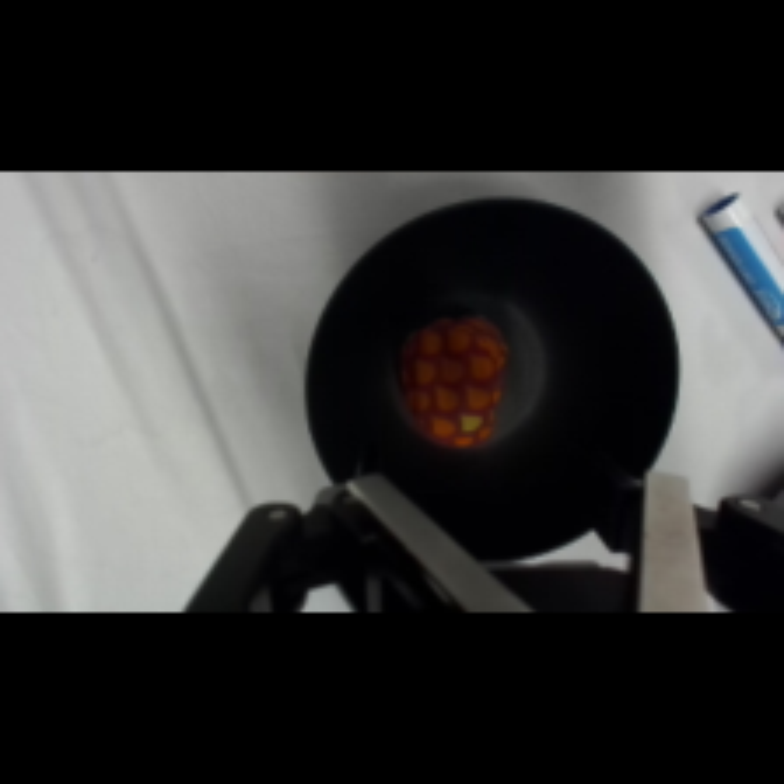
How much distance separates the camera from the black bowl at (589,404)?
23.8 centimetres.

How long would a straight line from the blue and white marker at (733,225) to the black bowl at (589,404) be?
12.0 centimetres.

